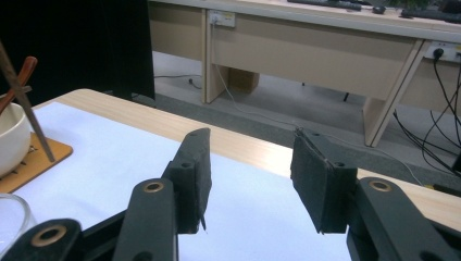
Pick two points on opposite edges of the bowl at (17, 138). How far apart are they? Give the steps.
Real size ~ 8.8 cm
Edge pixels: (15, 103), (15, 169)
Size in the image = 169 - 103 = 66 px
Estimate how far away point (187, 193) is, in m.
0.07
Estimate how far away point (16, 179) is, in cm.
29.5
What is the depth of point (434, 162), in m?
1.44
